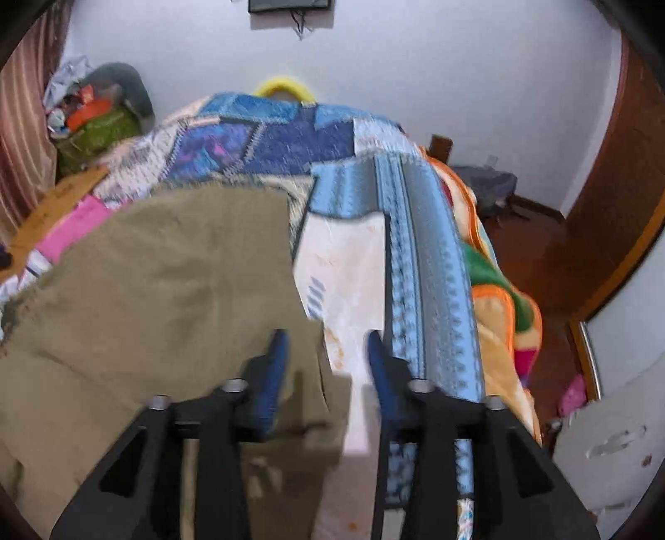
> How long would a straight line from pixel (373,151) to pixel (479,239) be, in mm?
distance from pixel (373,151) to pixel (479,239) is roughly 202 millimeters
> please estimate depth for pixel (479,239)
Answer in mm.
Measured from the camera, pixel (479,239) is 243 millimeters away.
> In this picture, how far from the camera is pixel (373,151), in mm?
Looking through the camera, pixel (373,151) is about 345 millimeters away.
> Give me the range from the camera to pixel (171,376). Answer in mm.
The distance from the camera to pixel (171,376) comes out to 129 millimeters.
